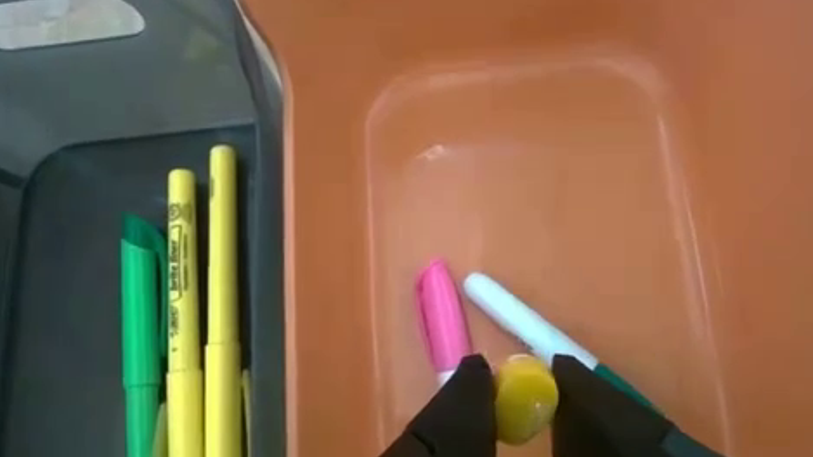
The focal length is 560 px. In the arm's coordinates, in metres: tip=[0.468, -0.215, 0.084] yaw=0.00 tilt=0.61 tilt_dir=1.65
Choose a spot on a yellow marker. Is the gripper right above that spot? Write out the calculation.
Yellow marker: at (526, 397)
Spot straight below the gripper: (514, 376)
Error right in the image ≈ 0.001 m
Error up in the image ≈ -0.005 m
Image right, in the arm's axes = (cos(yaw), sin(yaw)) = (cos(0.00), sin(0.00)) = (1.000, 0.000)
Image up, in the arm's axes = (-sin(yaw), cos(yaw)) = (0.000, 1.000)
Move = error right × image right + error up × image up = 0.001 × (1.000, 0.000) + (-0.005) × (0.000, 1.000) = (0.001, -0.005) m
Target = tip + move = (0.468, -0.215) + (0.001, -0.005) = (0.469, -0.220) m
Length of the move = √(0.001² + (-0.005)²) = 0.005 m
Lined up (within 0.02 m)? 0.005 < 0.02, so yes
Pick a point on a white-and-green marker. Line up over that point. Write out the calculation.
White-and-green marker: at (531, 329)
Spot straight below the gripper: (514, 376)
Error right in the image ≈ 0.008 m
Error up in the image ≈ 0.022 m
Image right, in the arm's axes = (cos(yaw), sin(yaw)) = (cos(0.00), sin(0.00)) = (1.000, 0.000)
Image up, in the arm's axes = (-sin(yaw), cos(yaw)) = (0.000, 1.000)
Move = error right × image right + error up × image up = 0.008 × (1.000, 0.000) + 0.022 × (0.000, 1.000) = (0.008, 0.022) m
Target = tip + move = (0.468, -0.215) + (0.008, 0.022) = (0.476, -0.193) m
Length of the move = √(0.008² + 0.022²) = 0.023 m
Lined up before the move (within 0.02 m)? 0.023 ≥ 0.02, so no
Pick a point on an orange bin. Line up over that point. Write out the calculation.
Orange bin: at (770, 224)
Spot straight below the gripper: (514, 376)
Error right in the image ≈ 0.074 m
Error up in the image ≈ 0.045 m
Image right, in the arm's axes = (cos(yaw), sin(yaw)) = (cos(0.00), sin(0.00)) = (1.000, 0.000)
Image up, in the arm's axes = (-sin(yaw), cos(yaw)) = (0.000, 1.000)
Move = error right × image right + error up × image up = 0.074 × (1.000, 0.000) + 0.045 × (0.000, 1.000) = (0.074, 0.045) m
Target = tip + move = (0.468, -0.215) + (0.074, 0.045) = (0.542, -0.170) m
Length of the move = √(0.074² + 0.045²) = 0.087 m
Lined up before the move (within 0.02 m)? 0.087 ≥ 0.02, so no
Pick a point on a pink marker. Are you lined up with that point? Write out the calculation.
Pink marker: at (442, 315)
Spot straight below the gripper: (514, 376)
Error right in the image ≈ -0.021 m
Error up in the image ≈ 0.027 m
Image right, in the arm's axes = (cos(yaw), sin(yaw)) = (cos(0.00), sin(0.00)) = (1.000, 0.000)
Image up, in the arm's axes = (-sin(yaw), cos(yaw)) = (0.000, 1.000)
Move = error right × image right + error up × image up = -0.021 × (1.000, 0.000) + 0.027 × (0.000, 1.000) = (-0.021, 0.027) m
Target = tip + move = (0.468, -0.215) + (-0.021, 0.027) = (0.447, -0.188) m
Length of the move = √((-0.021)² + 0.027²) = 0.034 m
Lined up (within 0.02 m)? 0.034 ≥ 0.02, so no
